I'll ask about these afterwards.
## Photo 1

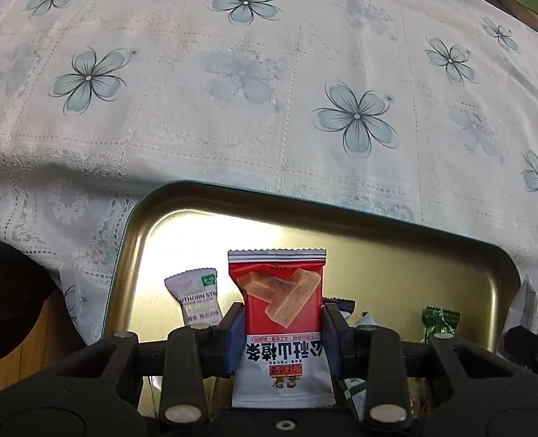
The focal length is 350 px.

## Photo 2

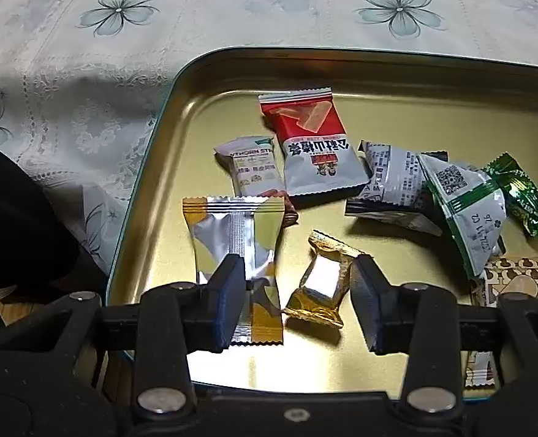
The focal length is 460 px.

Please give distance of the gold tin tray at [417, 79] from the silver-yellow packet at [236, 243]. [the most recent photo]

166 millimetres.

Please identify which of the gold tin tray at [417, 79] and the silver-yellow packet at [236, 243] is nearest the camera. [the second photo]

The silver-yellow packet.

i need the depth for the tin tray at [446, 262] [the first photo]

264 millimetres.

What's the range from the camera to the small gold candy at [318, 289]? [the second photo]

212 millimetres.

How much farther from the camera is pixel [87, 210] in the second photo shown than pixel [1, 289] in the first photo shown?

106 millimetres.

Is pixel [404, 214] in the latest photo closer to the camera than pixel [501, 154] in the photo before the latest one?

Yes.

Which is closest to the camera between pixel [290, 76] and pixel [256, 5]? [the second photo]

Pixel [290, 76].

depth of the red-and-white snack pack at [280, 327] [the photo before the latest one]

150 millimetres.

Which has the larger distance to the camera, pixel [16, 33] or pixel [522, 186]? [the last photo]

Pixel [16, 33].

